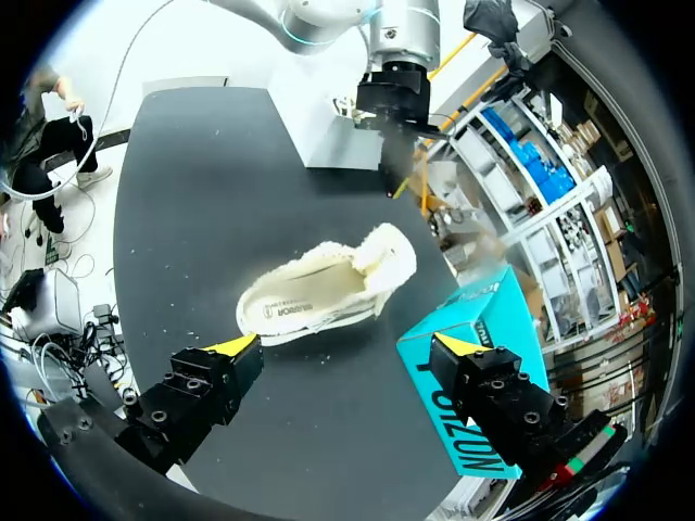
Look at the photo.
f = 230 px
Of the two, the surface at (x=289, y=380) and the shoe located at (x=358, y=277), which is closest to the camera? surface at (x=289, y=380)
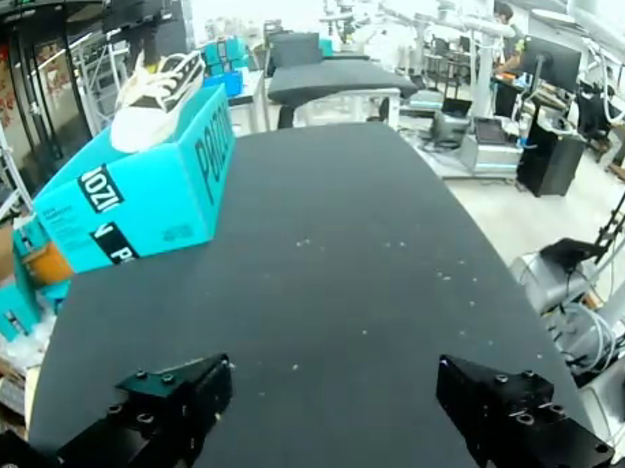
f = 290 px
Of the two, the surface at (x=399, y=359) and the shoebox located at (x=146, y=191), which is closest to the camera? surface at (x=399, y=359)
